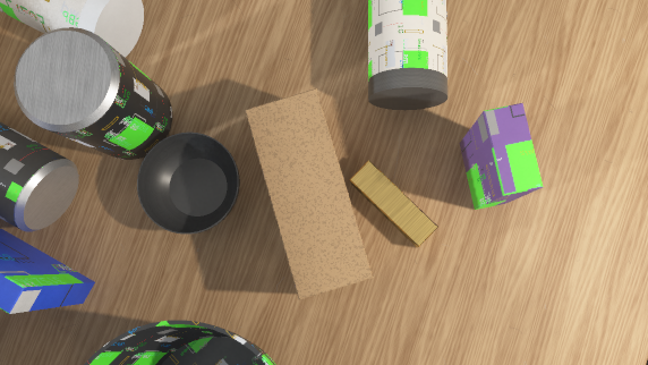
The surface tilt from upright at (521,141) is 90 deg.
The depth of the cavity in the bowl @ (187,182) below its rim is 1.1 in.
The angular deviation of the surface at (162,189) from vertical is 48 deg.
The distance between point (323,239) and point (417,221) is 3.4 in.
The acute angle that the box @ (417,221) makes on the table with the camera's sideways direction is 45 deg.
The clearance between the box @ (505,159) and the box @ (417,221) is 1.4 in.
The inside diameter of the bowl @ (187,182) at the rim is 3.2 in.
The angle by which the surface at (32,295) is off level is 90 deg.
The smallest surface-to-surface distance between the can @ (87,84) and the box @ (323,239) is 3.1 in.
